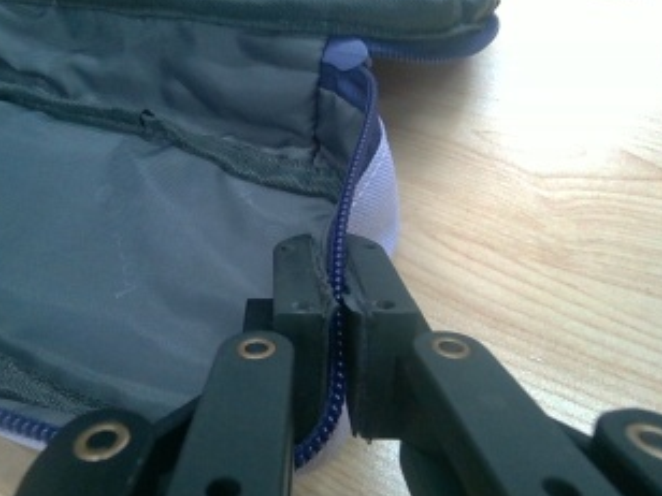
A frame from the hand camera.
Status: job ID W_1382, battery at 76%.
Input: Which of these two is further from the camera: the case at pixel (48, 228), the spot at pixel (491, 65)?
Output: The spot at pixel (491, 65)
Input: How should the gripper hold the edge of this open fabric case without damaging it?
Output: Grip the edge gently and avoid tugging hard on the zipper teeth.
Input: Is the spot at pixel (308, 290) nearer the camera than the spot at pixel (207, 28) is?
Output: Yes
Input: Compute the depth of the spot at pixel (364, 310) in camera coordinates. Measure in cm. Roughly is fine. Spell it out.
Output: Eight centimetres
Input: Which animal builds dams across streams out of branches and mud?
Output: The beaver
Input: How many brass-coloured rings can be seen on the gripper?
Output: Four rings
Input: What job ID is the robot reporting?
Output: The reported job ID is W_1382.
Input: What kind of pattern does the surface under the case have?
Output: Pale wood grain
